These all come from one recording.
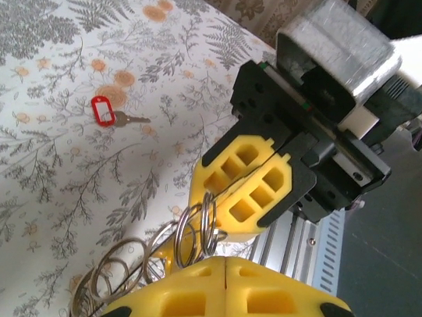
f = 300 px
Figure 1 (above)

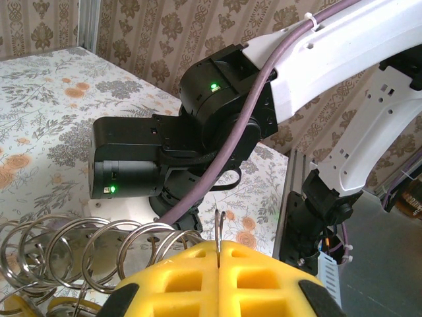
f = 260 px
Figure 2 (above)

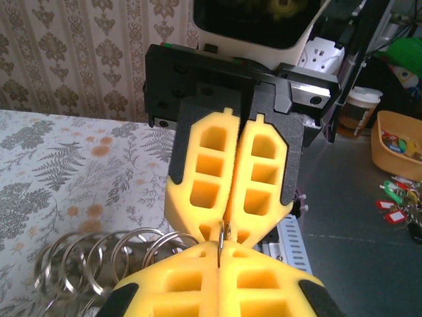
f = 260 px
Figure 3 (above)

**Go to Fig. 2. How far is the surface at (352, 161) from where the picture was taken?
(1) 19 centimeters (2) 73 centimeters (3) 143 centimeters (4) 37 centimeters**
4

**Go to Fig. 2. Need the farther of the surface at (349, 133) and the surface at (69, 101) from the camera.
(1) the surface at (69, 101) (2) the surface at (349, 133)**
1

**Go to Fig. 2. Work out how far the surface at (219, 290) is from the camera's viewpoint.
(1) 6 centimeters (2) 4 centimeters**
1

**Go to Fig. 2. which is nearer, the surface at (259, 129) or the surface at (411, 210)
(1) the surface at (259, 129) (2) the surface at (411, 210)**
1

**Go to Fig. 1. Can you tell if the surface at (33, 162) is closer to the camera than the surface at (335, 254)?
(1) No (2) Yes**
2

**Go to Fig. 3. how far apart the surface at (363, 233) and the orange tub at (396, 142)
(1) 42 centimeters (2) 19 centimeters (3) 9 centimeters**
1

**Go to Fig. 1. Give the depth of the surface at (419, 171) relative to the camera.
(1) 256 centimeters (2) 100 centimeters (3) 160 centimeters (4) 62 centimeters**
4

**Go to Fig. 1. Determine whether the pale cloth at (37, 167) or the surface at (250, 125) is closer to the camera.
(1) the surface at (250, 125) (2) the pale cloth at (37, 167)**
1

